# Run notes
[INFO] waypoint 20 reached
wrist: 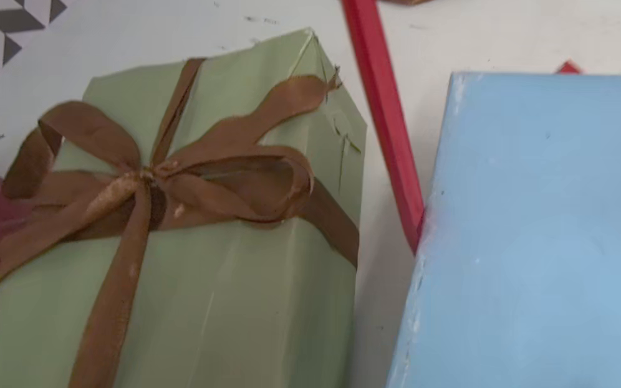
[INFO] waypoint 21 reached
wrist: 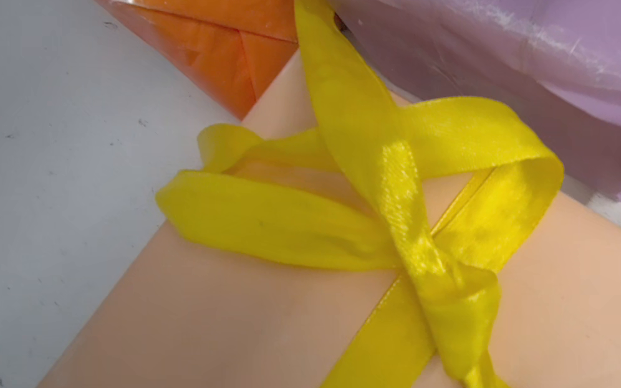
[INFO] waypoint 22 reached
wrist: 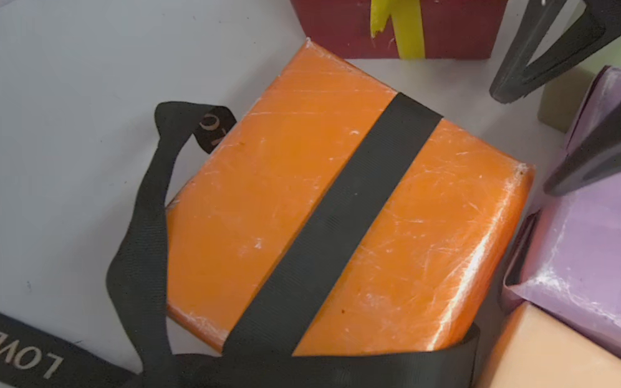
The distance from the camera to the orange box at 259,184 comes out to 20.6 centimetres.
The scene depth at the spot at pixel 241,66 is 33.3 centimetres.
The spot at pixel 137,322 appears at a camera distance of 20.8 centimetres.
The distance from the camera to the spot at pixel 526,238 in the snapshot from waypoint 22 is 19.6 centimetres.
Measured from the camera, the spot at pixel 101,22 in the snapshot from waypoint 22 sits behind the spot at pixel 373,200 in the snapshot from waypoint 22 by 17.8 centimetres.
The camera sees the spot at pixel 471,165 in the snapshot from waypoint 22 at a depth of 18.9 centimetres.
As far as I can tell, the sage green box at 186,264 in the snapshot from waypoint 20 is 18.5 centimetres from the camera.
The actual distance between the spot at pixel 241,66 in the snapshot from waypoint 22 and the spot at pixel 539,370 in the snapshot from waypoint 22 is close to 27.3 centimetres.
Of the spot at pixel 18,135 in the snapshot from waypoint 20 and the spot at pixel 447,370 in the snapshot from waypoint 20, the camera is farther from the spot at pixel 18,135 in the snapshot from waypoint 20.
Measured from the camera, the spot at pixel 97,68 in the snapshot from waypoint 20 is 40.6 centimetres away.
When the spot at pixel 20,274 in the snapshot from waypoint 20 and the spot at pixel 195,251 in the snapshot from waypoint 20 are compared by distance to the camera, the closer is the spot at pixel 195,251 in the snapshot from waypoint 20.
